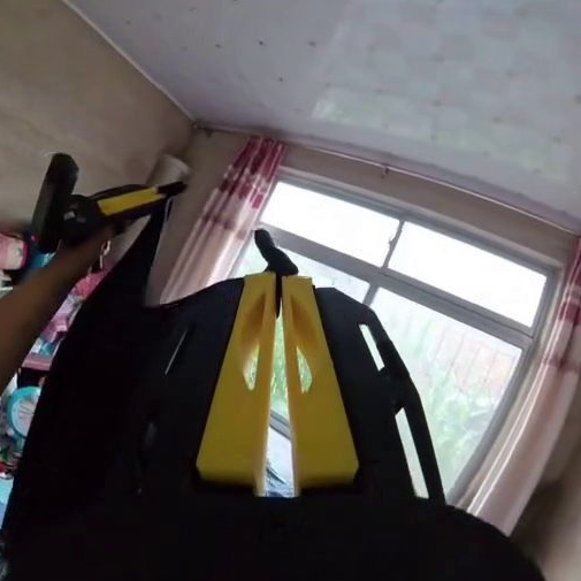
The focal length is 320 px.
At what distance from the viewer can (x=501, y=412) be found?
2052 millimetres

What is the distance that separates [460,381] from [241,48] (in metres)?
2.983

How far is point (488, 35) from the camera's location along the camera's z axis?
3.475ft

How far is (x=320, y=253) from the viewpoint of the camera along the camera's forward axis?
290.9cm

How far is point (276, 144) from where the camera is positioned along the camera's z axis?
3019mm

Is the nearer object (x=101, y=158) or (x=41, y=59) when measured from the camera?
(x=41, y=59)

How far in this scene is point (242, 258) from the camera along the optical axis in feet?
10.458

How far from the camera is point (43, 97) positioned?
183.3 cm

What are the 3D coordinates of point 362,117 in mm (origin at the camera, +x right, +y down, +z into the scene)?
(565, -1299, 2214)

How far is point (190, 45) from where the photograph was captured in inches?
79.70

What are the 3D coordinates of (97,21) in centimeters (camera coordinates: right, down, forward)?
(-164.6, -232.2, 187.1)

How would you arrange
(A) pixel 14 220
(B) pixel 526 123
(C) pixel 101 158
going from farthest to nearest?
(C) pixel 101 158 → (A) pixel 14 220 → (B) pixel 526 123

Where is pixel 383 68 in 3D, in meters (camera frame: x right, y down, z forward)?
(0.582, -1.326, 1.633)

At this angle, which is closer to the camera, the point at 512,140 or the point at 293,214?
the point at 512,140

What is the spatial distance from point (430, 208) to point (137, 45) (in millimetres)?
2950

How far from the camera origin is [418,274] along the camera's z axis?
2549 millimetres

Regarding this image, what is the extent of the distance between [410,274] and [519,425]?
4.746 ft

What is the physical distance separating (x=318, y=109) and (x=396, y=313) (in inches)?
69.68

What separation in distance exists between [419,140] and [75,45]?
295.7cm

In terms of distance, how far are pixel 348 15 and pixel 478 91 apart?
0.832m

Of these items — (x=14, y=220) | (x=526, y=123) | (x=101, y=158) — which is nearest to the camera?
(x=526, y=123)

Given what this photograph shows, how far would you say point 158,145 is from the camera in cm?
307.9
